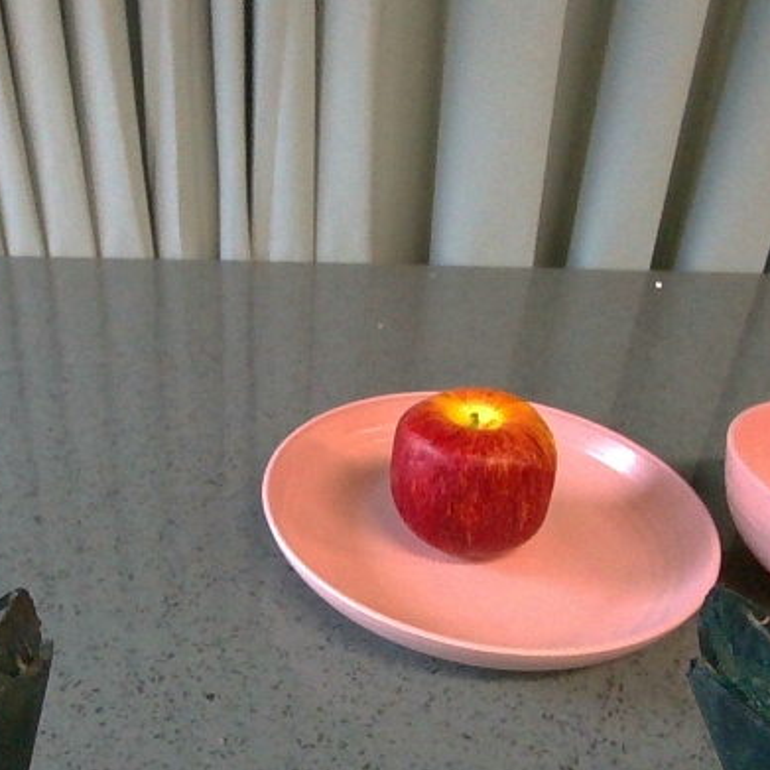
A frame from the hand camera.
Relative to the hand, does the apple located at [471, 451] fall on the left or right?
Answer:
Right
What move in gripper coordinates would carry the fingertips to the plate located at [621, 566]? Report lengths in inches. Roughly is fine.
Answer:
Right: 5 in, then down: 6 in, then forward: 7 in
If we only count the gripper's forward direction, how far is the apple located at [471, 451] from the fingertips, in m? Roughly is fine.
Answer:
Approx. 0.18 m
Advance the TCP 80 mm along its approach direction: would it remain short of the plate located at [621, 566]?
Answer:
Yep
